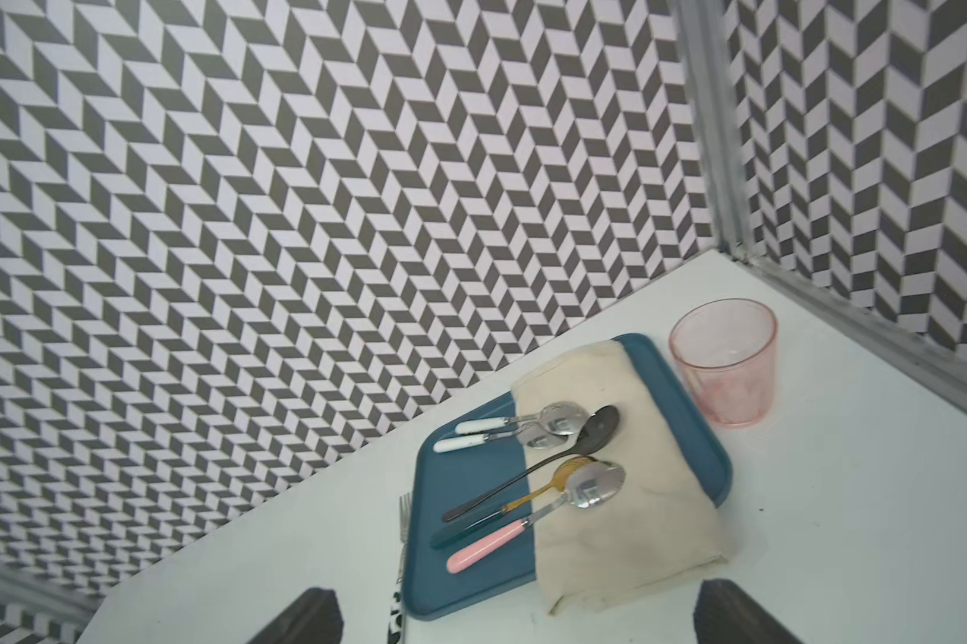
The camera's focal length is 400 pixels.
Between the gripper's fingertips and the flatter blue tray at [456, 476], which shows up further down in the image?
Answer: the gripper's fingertips
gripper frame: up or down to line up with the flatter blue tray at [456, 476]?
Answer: down
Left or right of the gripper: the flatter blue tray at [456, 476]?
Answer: left
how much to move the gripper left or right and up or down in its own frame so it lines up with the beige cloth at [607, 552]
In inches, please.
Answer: right by 3.4 inches / down by 6.3 inches
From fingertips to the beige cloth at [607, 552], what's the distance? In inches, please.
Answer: 9.2 inches
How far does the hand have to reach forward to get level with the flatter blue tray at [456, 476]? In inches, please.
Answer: 11.7 inches
